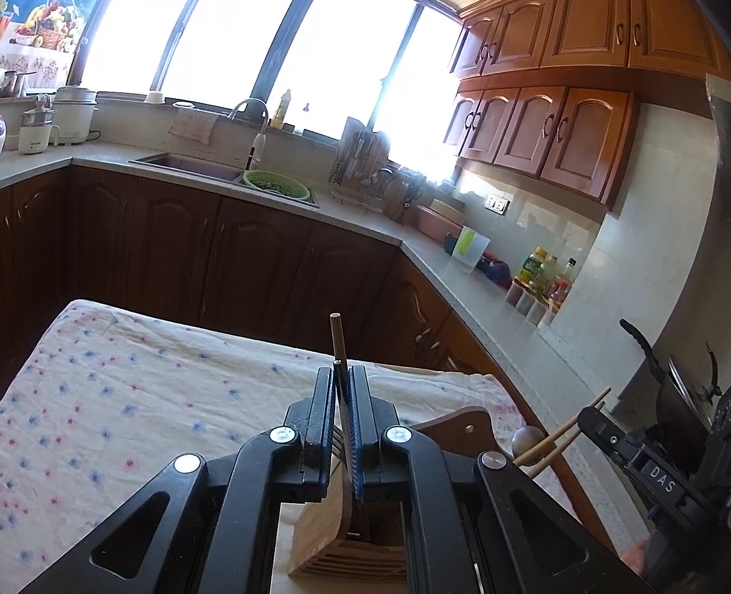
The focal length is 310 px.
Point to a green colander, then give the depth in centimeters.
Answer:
(277, 184), 122.6 centimeters

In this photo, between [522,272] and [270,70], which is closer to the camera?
[522,272]

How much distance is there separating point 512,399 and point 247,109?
1682mm

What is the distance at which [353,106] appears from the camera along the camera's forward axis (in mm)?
1562

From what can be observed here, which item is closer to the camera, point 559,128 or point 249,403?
point 249,403

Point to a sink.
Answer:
(187,164)

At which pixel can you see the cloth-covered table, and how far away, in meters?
(127,395), 0.249 meters

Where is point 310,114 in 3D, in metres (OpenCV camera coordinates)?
(-0.289, -1.039, 1.520)

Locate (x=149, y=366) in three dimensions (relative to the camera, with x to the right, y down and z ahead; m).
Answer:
(-0.255, 0.084, 0.297)

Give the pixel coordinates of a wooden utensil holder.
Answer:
(347, 535)

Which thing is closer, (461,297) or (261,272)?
(461,297)

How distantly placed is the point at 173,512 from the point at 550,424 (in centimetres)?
60.0

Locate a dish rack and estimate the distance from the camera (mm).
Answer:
(368,169), 1392 mm

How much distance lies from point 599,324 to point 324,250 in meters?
0.989

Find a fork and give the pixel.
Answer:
(338, 444)

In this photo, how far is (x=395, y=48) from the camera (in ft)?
4.678

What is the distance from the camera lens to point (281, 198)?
108.7 centimetres

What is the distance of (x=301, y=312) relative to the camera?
4.238 feet

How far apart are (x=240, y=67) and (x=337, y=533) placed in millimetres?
1963

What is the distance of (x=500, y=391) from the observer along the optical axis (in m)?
0.576

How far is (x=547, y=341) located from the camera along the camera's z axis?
84.0 cm

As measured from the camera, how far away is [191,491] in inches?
1.96

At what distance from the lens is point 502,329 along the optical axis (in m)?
0.761
